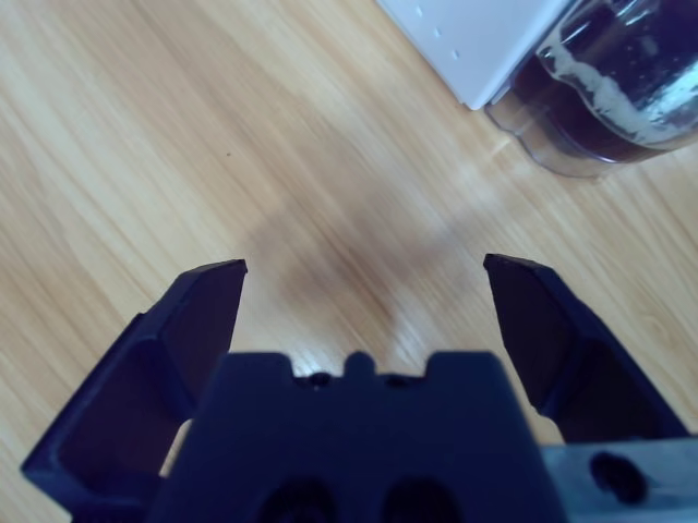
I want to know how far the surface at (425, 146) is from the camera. That's 16.0 centimeters.
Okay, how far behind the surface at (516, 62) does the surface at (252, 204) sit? About 4.2 centimeters.
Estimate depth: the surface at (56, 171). About 15.8 centimeters.
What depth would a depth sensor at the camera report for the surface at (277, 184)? 16.0 centimeters.
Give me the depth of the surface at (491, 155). I'd estimate 16.0 centimeters.
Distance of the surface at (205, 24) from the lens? About 15.6 centimeters from the camera.
